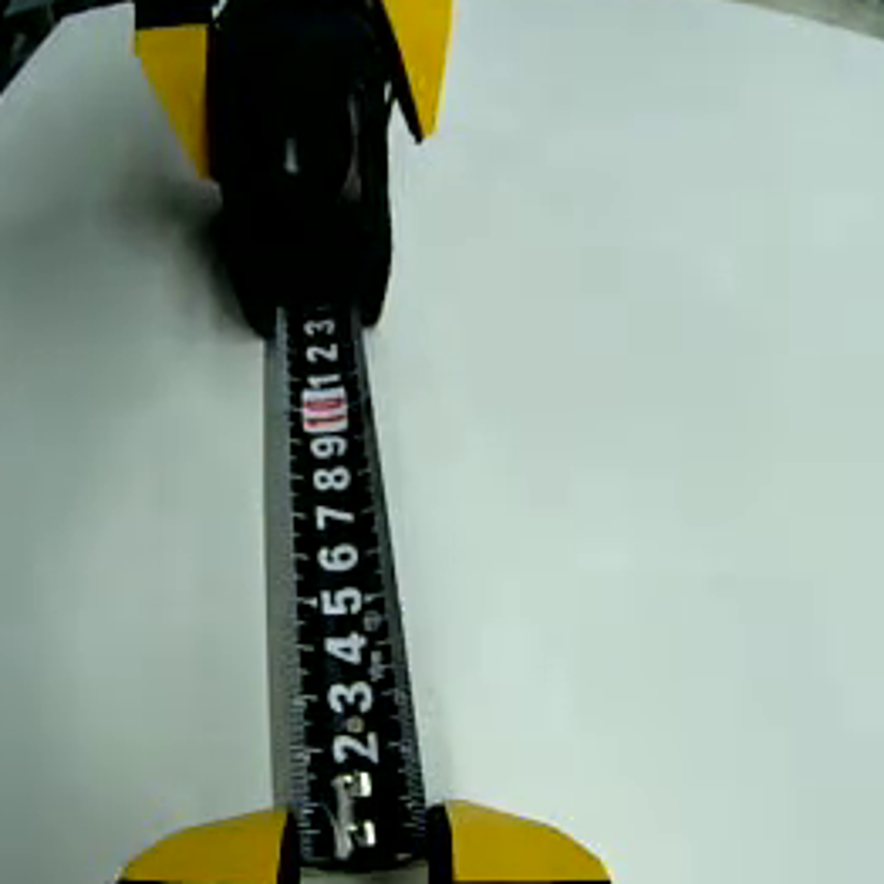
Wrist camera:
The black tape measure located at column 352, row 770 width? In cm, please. 2.2 centimeters
